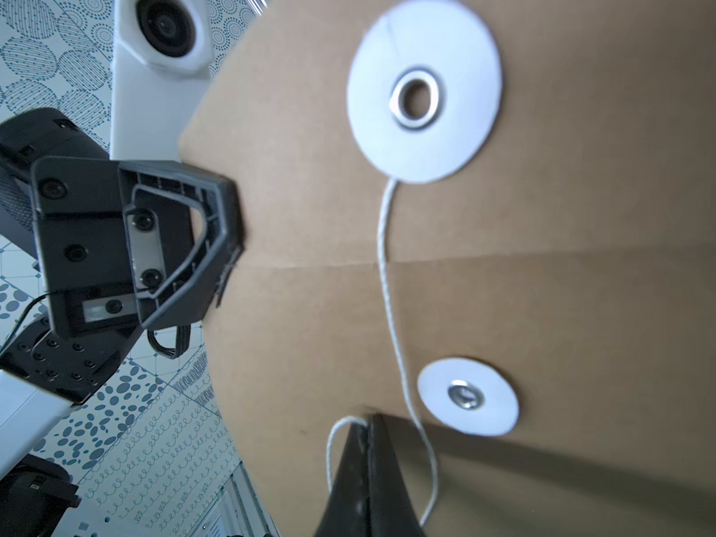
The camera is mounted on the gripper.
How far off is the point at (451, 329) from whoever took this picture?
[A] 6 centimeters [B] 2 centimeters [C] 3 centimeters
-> [A] 6 centimeters
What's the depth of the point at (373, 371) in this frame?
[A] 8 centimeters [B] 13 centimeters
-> [A] 8 centimeters
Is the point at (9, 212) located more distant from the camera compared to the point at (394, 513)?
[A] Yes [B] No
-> [A] Yes
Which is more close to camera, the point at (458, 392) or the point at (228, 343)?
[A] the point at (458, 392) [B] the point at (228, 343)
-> [A] the point at (458, 392)
